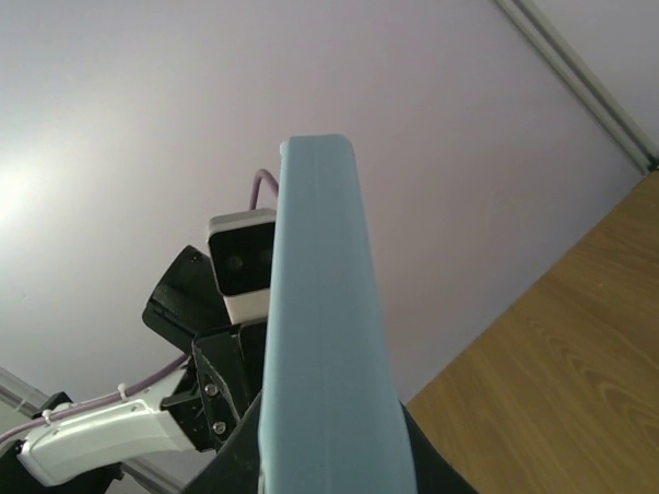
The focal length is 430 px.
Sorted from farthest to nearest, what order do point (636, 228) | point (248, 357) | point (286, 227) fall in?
point (636, 228) → point (248, 357) → point (286, 227)

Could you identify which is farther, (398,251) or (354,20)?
(398,251)

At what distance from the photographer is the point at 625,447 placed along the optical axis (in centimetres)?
41.5

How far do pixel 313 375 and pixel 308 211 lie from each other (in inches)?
1.73

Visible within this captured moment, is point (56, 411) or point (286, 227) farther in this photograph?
point (56, 411)

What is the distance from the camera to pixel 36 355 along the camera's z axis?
0.742m

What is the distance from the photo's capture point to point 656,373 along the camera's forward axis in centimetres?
43.9

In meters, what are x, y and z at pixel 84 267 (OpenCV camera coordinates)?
(-0.406, 0.033, 0.700)

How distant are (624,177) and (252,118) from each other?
1.987 ft

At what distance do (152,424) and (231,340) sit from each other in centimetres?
20.6

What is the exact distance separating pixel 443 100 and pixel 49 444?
2.136ft

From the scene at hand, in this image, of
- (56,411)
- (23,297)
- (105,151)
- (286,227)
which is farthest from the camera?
(23,297)

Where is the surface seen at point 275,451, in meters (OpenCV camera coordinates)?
(-0.008, 0.029, 0.060)

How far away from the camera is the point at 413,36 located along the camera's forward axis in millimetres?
624

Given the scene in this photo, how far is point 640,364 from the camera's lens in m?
0.459

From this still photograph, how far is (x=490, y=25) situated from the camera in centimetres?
62.4

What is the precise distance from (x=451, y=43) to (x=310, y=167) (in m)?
0.612

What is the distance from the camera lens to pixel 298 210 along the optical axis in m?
0.100

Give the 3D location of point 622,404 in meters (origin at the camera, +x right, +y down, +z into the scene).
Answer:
(0.305, 0.165, 0.445)

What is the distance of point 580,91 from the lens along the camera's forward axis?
642 millimetres

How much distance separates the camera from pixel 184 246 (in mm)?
697

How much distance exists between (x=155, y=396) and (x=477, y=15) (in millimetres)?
644

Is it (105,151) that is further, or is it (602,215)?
(602,215)
